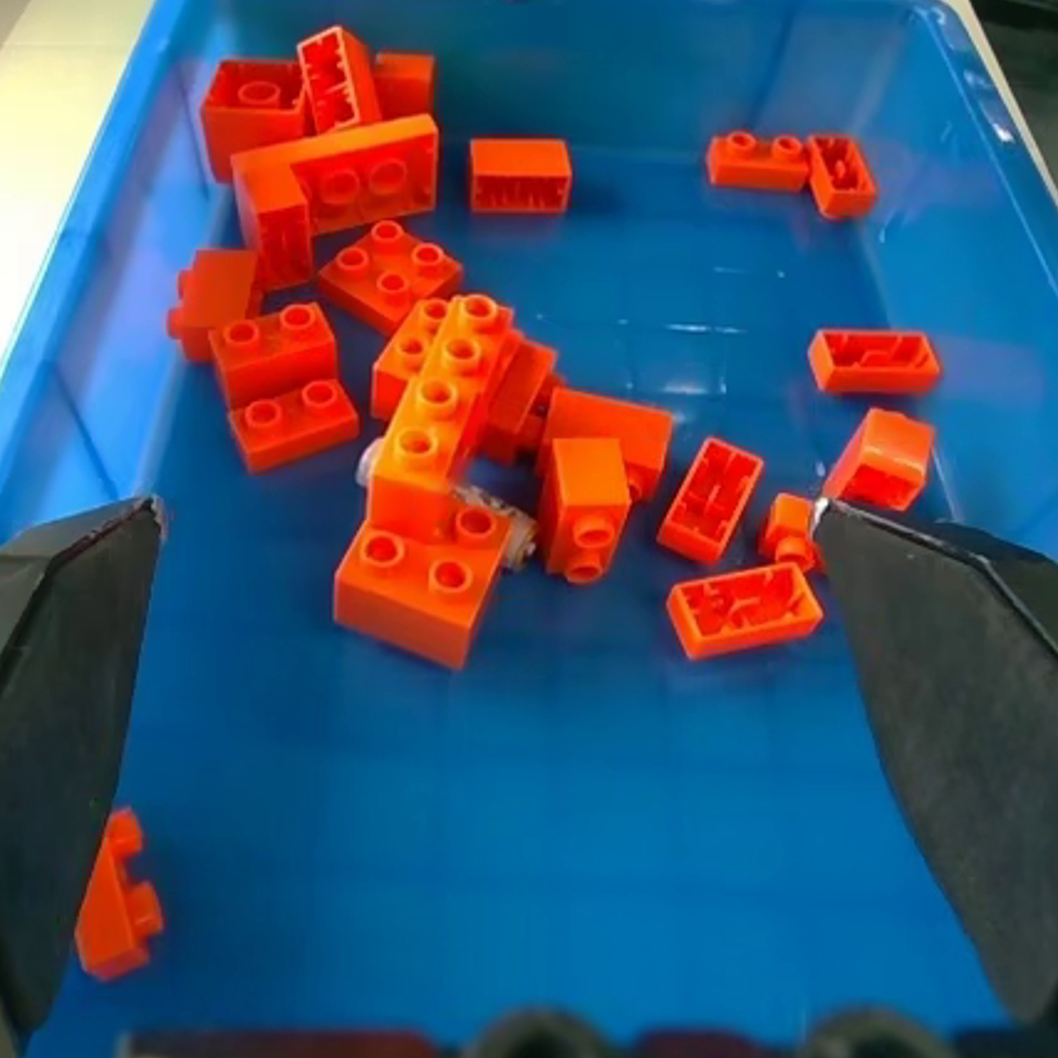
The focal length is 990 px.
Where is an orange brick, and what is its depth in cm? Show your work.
Pixel: (583, 516)
Endpoints: (584, 439), (584, 583)
Size in the image = 583 - 439 = 144 px
True size ≈ 3.3 cm
Depth = focal length · true size / size in the image = 990 · 3.3 / 144 = 22.7 cm
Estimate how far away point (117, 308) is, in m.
0.224
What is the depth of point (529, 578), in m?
0.227
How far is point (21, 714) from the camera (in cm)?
6.7
